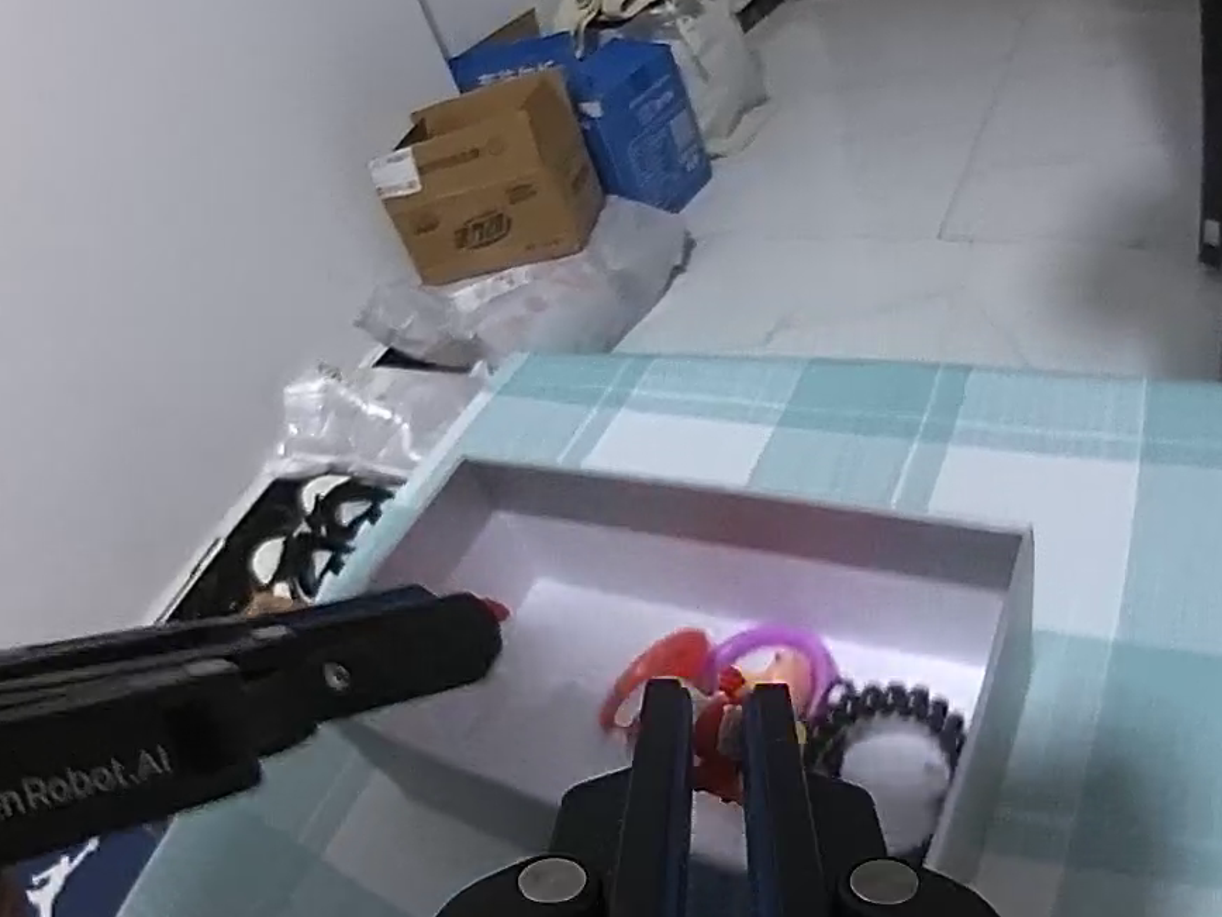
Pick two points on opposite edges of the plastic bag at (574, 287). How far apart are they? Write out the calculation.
Physical size ≈ 44.6 cm
Edge pixels: (404, 353), (689, 243)
Apparent size = √((689 - 404)² + (353 - 243)²) = 305 px
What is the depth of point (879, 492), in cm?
30.4
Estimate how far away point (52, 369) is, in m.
0.789
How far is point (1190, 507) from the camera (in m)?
0.256
